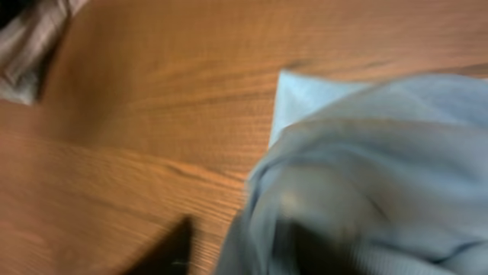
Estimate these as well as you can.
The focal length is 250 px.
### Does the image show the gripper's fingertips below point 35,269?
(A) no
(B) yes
A

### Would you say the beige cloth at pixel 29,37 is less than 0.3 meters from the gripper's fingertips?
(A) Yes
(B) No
B

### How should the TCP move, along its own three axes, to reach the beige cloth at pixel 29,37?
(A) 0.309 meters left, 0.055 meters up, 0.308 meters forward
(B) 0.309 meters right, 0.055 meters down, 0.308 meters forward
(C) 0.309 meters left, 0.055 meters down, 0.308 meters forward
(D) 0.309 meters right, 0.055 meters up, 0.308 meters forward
A

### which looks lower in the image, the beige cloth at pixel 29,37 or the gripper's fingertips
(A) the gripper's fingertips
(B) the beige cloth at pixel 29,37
A

